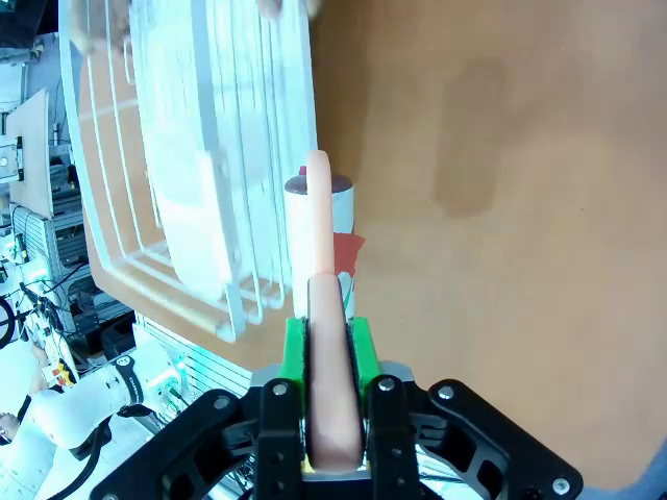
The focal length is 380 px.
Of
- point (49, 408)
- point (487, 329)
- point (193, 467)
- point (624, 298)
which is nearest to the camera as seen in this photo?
point (193, 467)

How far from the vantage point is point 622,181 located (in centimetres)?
26.4

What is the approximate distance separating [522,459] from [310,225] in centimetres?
15.9

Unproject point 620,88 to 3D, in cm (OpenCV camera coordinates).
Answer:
(25.6, -15.3, 24.2)

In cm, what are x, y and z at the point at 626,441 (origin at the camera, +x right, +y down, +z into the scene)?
(33.2, 20.7, 29.8)

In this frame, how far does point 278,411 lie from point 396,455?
3.8 centimetres

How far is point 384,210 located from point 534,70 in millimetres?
213

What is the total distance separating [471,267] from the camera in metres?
0.363

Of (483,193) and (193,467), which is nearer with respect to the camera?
(193,467)

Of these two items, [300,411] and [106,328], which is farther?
[106,328]

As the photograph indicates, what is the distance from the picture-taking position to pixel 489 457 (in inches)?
3.82

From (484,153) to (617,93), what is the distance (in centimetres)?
14.8

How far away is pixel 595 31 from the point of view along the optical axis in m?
0.238

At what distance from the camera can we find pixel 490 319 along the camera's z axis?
36.4 cm

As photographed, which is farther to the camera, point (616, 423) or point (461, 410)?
point (616, 423)

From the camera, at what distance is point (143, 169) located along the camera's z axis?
2.041ft

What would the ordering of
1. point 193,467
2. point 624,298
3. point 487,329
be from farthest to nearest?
point 487,329, point 624,298, point 193,467

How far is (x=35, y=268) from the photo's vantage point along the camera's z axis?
1412mm

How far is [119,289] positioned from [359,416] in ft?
2.735

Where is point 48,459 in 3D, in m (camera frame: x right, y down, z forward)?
(-0.625, 0.439, 0.565)

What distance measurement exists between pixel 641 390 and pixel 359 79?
453 mm

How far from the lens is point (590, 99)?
0.859ft

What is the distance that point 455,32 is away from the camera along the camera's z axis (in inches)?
12.21
